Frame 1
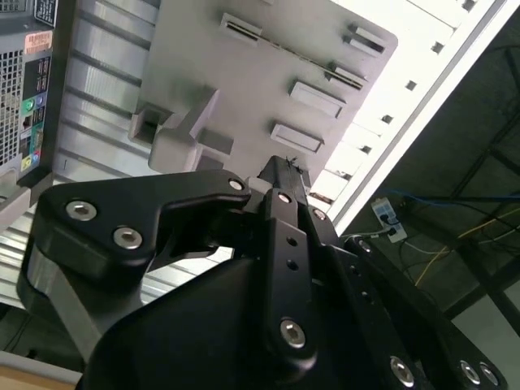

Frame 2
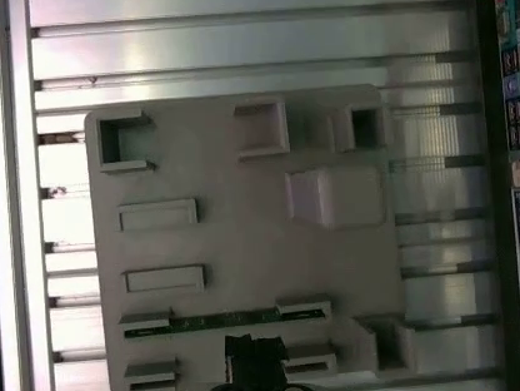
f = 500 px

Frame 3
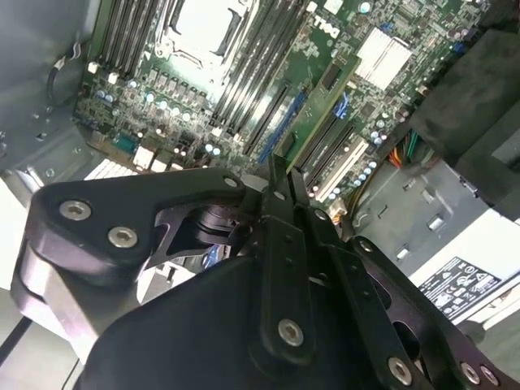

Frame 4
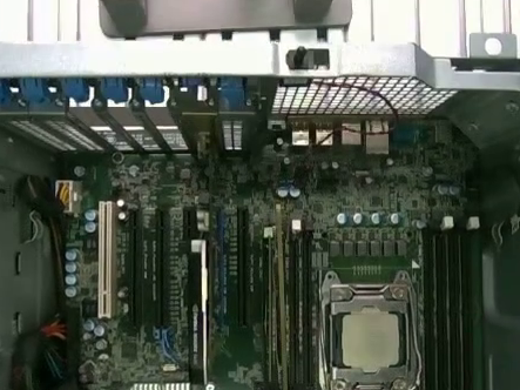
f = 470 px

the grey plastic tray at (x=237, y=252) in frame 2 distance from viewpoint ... 35.9 centimetres
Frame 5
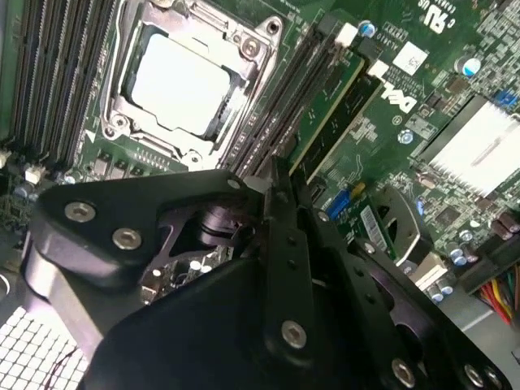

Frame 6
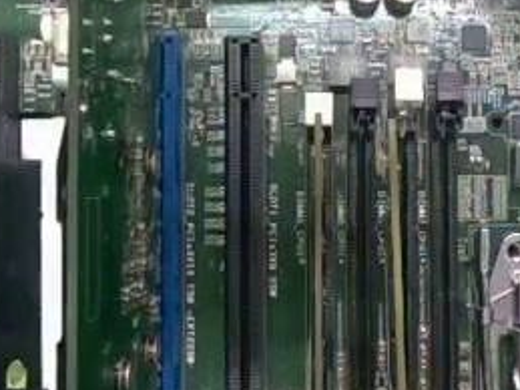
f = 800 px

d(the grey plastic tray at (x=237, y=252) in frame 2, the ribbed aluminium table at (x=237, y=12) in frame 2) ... 17.7 centimetres
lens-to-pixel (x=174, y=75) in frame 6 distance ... 19.4 centimetres
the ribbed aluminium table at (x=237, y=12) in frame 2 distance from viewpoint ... 36.3 centimetres
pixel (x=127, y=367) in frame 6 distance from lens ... 16.1 centimetres
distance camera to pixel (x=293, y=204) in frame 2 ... 35.2 centimetres
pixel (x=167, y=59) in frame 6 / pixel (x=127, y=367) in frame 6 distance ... 7.4 centimetres
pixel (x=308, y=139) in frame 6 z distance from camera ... 19.8 centimetres
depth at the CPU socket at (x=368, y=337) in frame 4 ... 34.5 centimetres
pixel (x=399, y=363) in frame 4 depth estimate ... 34.7 centimetres
